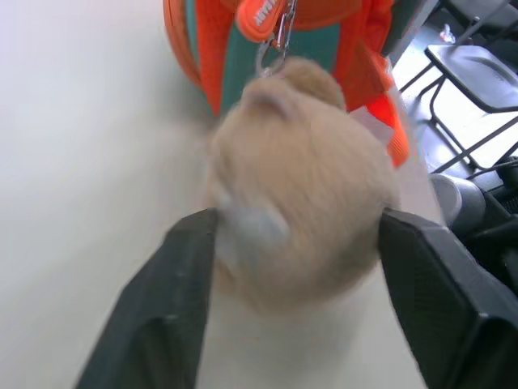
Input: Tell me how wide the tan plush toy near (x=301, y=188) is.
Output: 5.8 cm
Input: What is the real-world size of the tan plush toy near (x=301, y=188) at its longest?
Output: 8.6 cm
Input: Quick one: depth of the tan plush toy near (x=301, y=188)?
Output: 8.8 cm
